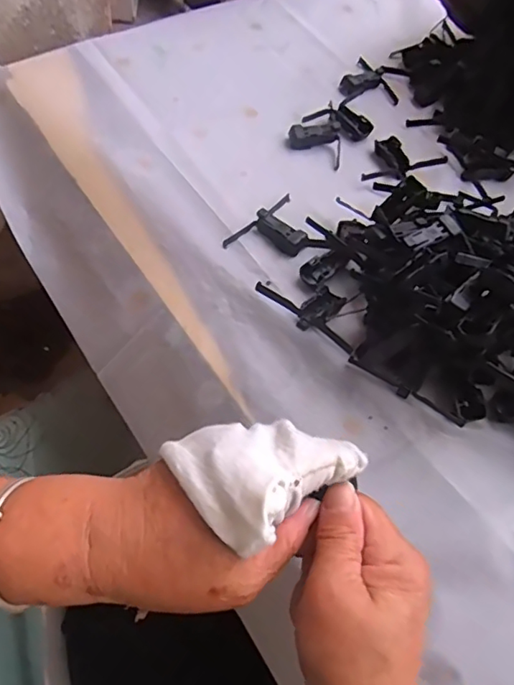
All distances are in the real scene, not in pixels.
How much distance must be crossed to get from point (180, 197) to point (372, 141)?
0.684 feet

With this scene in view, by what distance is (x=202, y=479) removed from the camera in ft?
0.750

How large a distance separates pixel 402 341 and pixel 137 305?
0.202 m

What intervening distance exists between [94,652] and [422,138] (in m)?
0.604

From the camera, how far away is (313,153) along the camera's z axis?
51.7 centimetres

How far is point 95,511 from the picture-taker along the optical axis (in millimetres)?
242

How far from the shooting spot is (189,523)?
0.749ft

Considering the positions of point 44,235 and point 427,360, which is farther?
point 44,235

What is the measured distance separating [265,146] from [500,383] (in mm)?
306

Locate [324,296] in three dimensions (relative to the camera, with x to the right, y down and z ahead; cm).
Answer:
(5.1, -3.5, 40.5)

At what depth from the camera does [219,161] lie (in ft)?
1.641

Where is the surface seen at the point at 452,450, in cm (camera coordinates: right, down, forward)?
(12.9, 7.1, 35.9)

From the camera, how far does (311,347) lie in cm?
38.6

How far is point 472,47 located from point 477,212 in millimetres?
308

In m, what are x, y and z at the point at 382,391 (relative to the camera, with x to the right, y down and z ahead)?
(0.087, 0.034, 0.377)

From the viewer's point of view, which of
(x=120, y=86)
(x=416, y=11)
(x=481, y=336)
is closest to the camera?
(x=481, y=336)

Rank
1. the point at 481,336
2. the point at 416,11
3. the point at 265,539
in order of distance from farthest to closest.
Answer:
the point at 416,11
the point at 481,336
the point at 265,539

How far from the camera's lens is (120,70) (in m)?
0.565

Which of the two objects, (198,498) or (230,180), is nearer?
(198,498)

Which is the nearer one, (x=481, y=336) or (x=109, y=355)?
(x=481, y=336)

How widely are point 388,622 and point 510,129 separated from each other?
0.474m

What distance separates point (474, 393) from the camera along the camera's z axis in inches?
14.67

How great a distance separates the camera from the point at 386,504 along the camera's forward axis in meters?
0.337
